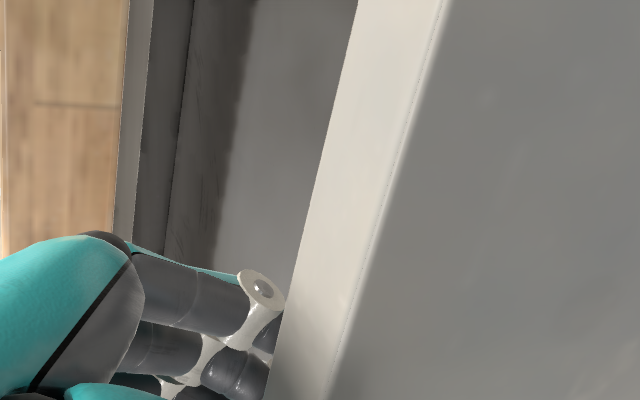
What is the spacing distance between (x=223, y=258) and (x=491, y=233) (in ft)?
1.356

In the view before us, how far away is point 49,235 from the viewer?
23.3 centimetres

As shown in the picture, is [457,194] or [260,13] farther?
[260,13]

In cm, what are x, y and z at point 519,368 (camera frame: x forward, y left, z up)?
(10.1, -3.3, -2.8)

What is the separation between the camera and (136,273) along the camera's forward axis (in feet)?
0.271

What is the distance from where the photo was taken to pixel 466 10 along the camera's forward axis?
0.062 meters

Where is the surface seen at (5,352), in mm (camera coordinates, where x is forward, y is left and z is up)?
(57, 30, -14)

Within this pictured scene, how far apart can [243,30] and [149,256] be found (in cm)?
36.8

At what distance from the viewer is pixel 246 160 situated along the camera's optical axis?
0.430 m

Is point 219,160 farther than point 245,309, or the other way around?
point 219,160

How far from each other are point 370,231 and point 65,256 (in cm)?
3.8

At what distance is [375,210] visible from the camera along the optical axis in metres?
0.072

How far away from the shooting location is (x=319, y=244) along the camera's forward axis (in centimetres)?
8.5

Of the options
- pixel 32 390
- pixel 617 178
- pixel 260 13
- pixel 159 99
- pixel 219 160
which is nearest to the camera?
pixel 32 390

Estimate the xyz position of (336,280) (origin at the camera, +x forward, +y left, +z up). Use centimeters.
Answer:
(8.0, -0.2, -1.1)

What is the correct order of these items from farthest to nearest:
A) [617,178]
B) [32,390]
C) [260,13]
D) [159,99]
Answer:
[159,99], [260,13], [617,178], [32,390]

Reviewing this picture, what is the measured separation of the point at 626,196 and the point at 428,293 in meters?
0.033

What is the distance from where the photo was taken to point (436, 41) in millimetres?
62

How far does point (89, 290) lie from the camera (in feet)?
0.236

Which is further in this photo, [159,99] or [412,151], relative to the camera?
[159,99]

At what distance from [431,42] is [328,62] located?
259 mm

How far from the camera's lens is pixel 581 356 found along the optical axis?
107mm
